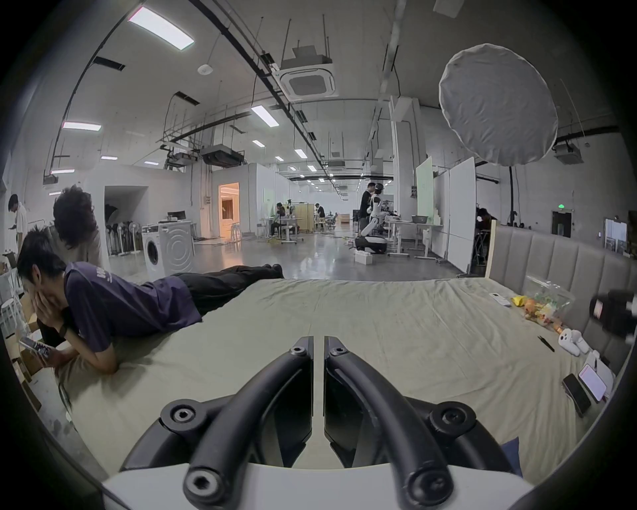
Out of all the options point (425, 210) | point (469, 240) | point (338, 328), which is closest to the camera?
point (338, 328)

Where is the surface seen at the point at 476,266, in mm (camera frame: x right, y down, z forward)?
(2996, 205, 2773)

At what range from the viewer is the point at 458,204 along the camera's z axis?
8.381 ft

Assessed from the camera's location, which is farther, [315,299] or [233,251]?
[233,251]

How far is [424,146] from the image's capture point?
4.896 metres

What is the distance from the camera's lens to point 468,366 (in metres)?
0.339

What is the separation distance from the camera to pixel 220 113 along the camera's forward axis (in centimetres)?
426.0

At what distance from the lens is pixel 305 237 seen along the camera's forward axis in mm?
6396

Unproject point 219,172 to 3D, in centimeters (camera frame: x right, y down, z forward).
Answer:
(-408.6, -341.4, 660.0)

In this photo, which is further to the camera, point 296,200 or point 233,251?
point 296,200

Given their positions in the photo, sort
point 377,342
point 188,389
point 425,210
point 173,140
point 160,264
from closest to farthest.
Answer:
point 188,389, point 377,342, point 160,264, point 425,210, point 173,140

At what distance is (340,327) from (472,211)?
9.062ft

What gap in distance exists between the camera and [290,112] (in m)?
4.544

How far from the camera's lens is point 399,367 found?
394mm

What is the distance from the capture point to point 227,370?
38.0 cm

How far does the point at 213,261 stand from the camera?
3663 millimetres

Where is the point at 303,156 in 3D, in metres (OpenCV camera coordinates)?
(-0.618, -4.108, 7.119)

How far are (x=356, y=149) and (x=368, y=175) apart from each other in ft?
4.512

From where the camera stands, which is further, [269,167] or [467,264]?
[269,167]

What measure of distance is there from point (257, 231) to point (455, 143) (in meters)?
8.161

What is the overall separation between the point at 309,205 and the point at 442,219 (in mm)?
4878

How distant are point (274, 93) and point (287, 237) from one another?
3903 millimetres

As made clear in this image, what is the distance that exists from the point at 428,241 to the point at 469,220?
62.89 inches
